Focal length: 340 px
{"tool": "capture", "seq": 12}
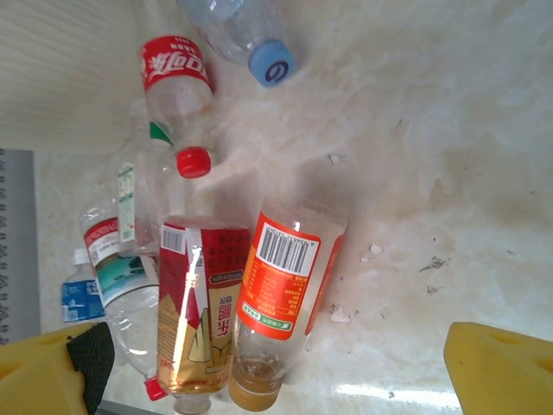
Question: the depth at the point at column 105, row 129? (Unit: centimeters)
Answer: 41.0 cm

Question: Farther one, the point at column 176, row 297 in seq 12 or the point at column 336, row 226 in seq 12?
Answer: the point at column 176, row 297 in seq 12

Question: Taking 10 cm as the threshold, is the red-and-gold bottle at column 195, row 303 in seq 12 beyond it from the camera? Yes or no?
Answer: yes

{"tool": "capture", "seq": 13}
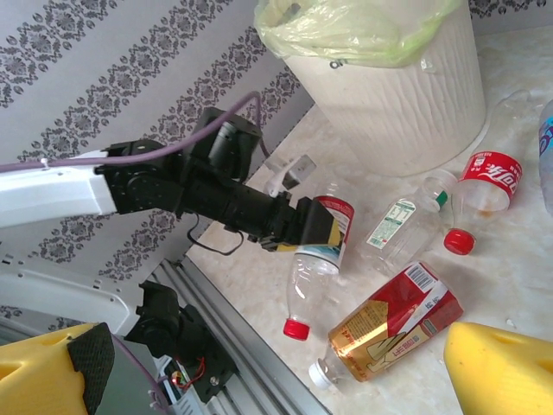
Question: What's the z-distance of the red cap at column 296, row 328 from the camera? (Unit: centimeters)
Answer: 42.0 cm

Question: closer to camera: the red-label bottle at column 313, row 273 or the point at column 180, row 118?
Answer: the red-label bottle at column 313, row 273

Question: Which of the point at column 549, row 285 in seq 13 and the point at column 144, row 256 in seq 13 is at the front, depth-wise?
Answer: the point at column 549, row 285 in seq 13

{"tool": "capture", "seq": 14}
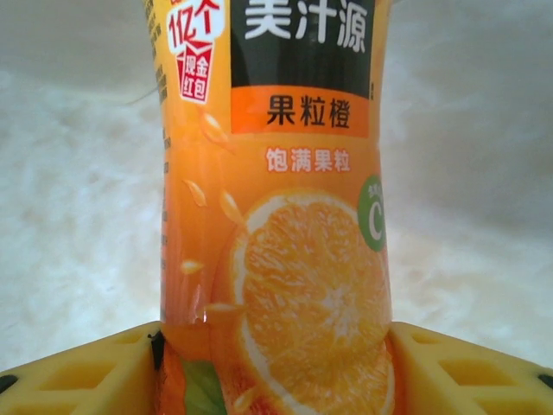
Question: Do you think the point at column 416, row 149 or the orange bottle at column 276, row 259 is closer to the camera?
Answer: the orange bottle at column 276, row 259

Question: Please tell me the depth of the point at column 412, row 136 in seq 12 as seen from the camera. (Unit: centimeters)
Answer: 21.9 cm

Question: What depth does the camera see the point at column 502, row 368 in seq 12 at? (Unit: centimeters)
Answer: 7.1 cm

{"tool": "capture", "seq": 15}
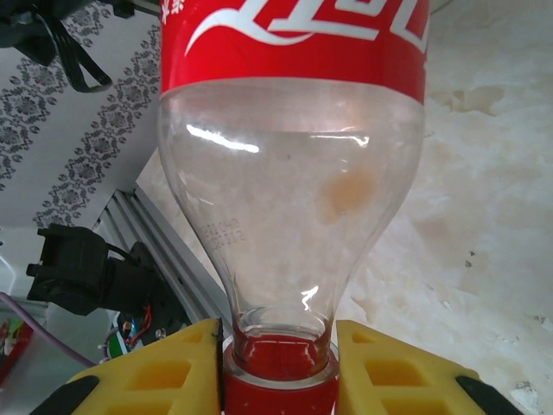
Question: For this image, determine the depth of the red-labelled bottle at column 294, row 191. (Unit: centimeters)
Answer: 7.2 cm

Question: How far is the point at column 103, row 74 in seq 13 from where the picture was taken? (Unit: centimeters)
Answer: 67.1 cm

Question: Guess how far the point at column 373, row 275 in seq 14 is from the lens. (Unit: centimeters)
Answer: 6.3 cm

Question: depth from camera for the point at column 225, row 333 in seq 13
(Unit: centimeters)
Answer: 57.4 cm

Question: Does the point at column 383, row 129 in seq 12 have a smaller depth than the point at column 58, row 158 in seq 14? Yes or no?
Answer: yes

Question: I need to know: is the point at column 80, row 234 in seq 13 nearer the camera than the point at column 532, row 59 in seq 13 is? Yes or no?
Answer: no

